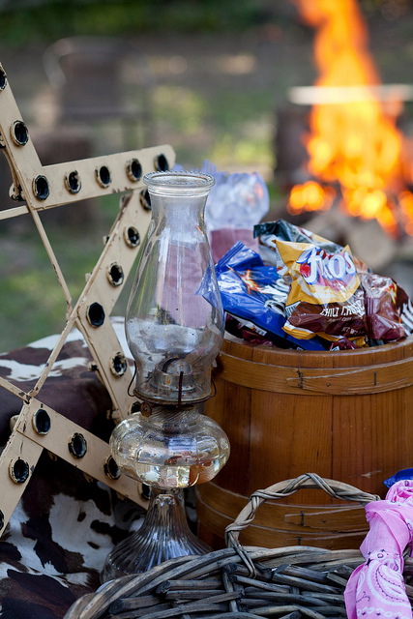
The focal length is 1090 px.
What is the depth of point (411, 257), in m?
2.910
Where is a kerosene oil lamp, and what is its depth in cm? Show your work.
Location: (171, 371)
Endpoints: (157, 563), (183, 174)
Apparent size = √((183 - 157)² + (563 - 174)²) = 390 px
Real size ≈ 41.4 cm
Depth = focal length · real size / apparent size = 1090 · 41.4 / 390 = 115.7 cm
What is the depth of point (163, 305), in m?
1.146
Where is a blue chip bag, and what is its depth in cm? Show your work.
Location: (257, 296)
Endpoints: (224, 255), (301, 349)
Apparent size = √((301 - 224)² + (349 - 255)²) = 122 px
Real size ≈ 13.8 cm
Depth = focal length · real size / apparent size = 1090 · 13.8 / 122 = 123.3 cm
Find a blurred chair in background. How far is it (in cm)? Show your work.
Location: (102, 86)
Endpoints: (54, 43), (152, 132)
Apparent size = √((152 - 54)² + (132 - 43)²) = 132 px
Real size ≈ 57.8 cm
Depth = focal length · real size / apparent size = 1090 · 57.8 / 132 = 477.3 cm
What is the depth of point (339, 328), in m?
1.193
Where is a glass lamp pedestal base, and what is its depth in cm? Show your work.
Location: (155, 538)
Endpoints: (102, 581), (185, 513)
Apparent size = √((185 - 102)² + (581 - 513)²) = 107 px
Real size ≈ 11.9 cm
Depth = focal length · real size / apparent size = 1090 · 11.9 / 107 = 121.2 cm
